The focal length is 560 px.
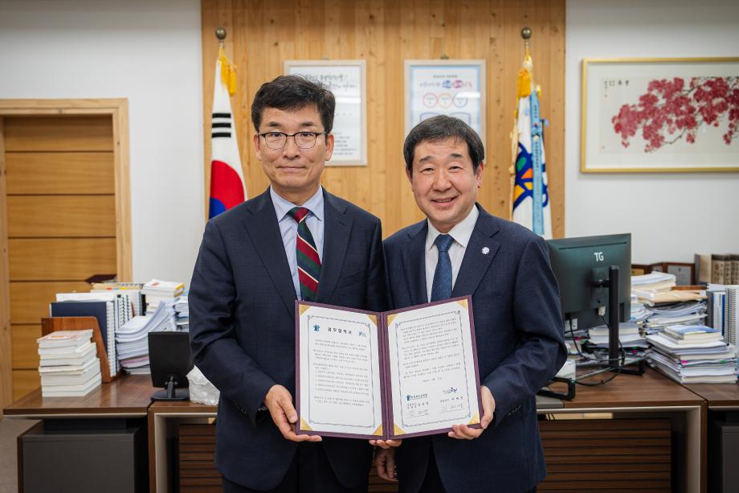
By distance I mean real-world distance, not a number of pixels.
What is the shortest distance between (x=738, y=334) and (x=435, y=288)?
6.06 ft

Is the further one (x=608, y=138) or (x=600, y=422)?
(x=608, y=138)

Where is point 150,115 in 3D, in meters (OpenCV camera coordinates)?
(-1.53, -0.92, 3.91)

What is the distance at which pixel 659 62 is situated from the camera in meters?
3.88

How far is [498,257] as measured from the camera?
133cm

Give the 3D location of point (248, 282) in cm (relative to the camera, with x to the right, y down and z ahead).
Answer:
(-28, 8, 131)

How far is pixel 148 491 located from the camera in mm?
2061

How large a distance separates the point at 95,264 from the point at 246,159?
1.37 meters

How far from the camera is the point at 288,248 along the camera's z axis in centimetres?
138

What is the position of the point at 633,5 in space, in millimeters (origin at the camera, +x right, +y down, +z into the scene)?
(1827, -1668, 3871)

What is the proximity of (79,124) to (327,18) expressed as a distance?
1941 millimetres

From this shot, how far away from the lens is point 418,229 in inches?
59.0

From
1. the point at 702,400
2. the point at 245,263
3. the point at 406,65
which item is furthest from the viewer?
the point at 406,65

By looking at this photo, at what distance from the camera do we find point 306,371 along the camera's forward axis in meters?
1.23

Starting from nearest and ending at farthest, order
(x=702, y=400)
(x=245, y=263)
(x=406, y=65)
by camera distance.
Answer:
(x=245, y=263) < (x=702, y=400) < (x=406, y=65)

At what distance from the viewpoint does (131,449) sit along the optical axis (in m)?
1.98

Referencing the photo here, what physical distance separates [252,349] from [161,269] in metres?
2.94

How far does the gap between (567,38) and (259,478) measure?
3651 mm

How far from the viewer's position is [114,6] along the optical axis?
3.84 metres

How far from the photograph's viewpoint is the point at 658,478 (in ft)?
6.93

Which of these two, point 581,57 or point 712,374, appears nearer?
point 712,374

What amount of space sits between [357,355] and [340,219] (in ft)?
1.14

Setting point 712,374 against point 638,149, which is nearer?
point 712,374
